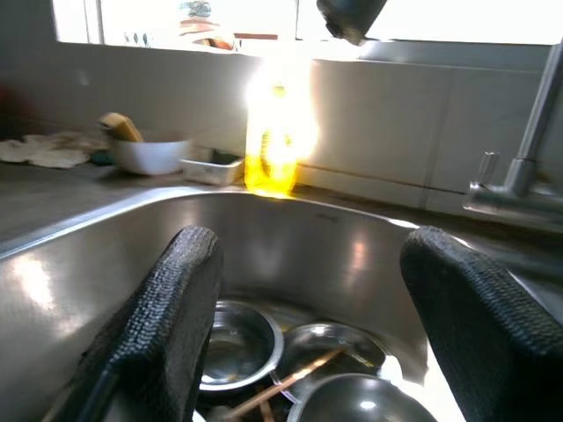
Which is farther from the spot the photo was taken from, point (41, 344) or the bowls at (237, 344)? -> The bowls at (237, 344)
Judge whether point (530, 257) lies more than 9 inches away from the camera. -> Yes
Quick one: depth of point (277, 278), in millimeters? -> About 549 millimeters
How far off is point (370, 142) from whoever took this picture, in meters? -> About 0.514 meters
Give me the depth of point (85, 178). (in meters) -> About 0.531 meters
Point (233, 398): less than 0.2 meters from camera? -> No
